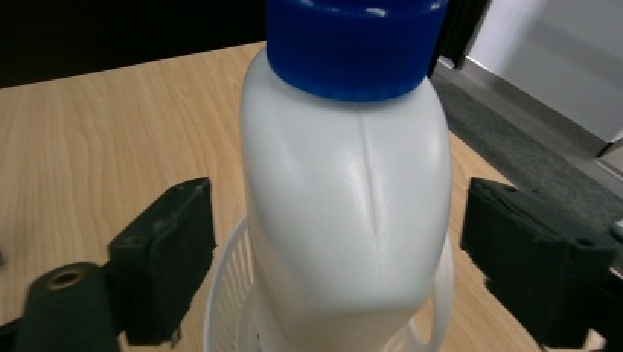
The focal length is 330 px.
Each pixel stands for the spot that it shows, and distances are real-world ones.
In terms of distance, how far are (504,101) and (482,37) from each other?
0.32 metres

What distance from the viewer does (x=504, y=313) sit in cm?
24.9

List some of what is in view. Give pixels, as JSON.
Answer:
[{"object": "bottle", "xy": [349, 200]}]

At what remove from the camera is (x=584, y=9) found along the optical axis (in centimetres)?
115.8

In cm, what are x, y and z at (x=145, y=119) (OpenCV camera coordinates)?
(-19.5, -6.6, 38.5)

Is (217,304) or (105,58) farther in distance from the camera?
(105,58)

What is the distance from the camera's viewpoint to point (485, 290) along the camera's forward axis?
26.1 centimetres

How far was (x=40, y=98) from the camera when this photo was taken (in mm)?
404

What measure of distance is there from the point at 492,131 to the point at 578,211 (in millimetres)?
418

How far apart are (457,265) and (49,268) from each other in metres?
0.33

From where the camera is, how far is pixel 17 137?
35.6cm

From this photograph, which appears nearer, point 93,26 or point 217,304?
point 217,304

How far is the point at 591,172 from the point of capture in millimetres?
1209

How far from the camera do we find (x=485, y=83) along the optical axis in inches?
61.72

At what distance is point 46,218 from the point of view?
28.8 centimetres

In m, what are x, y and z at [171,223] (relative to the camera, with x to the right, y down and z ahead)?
(-0.031, 0.010, 0.073)

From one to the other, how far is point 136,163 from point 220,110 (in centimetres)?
11.6
